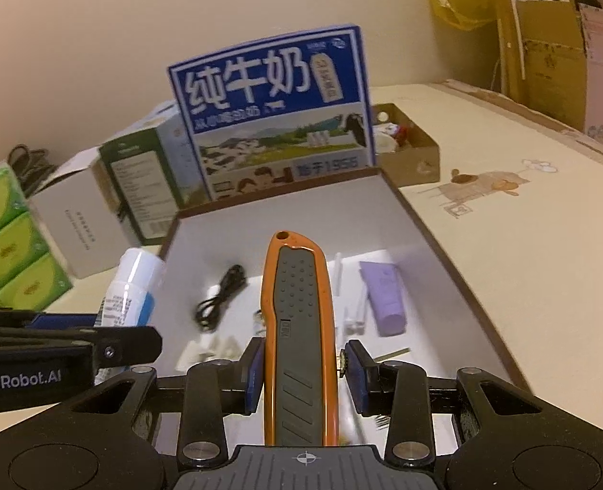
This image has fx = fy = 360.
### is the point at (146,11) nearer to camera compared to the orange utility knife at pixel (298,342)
Nope

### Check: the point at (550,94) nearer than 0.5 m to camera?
Nope

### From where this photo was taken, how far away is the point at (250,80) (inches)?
15 in

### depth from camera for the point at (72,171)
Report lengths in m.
0.47 m

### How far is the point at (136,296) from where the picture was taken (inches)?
7 in

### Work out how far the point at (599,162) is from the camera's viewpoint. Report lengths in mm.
546 mm

